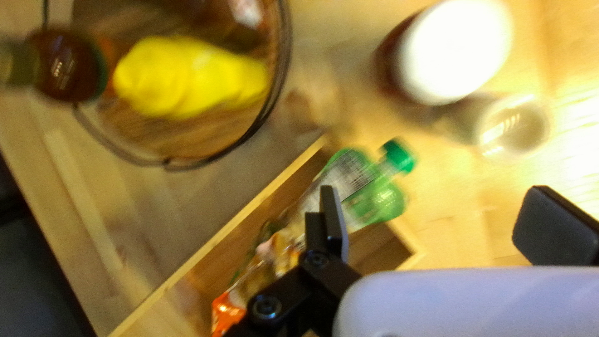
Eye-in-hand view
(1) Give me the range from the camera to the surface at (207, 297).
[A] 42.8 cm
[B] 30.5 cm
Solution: A
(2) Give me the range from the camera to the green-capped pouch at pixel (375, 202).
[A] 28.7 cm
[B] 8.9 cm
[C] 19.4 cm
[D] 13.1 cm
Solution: A
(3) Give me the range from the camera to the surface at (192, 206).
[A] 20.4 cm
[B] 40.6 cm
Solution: B
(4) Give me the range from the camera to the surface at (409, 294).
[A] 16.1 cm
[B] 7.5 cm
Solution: B
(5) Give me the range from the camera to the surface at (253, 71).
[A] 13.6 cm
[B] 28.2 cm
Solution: B
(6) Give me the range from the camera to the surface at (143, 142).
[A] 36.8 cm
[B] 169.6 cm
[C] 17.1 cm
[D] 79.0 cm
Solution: A
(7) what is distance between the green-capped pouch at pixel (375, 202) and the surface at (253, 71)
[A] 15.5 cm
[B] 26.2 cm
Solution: A
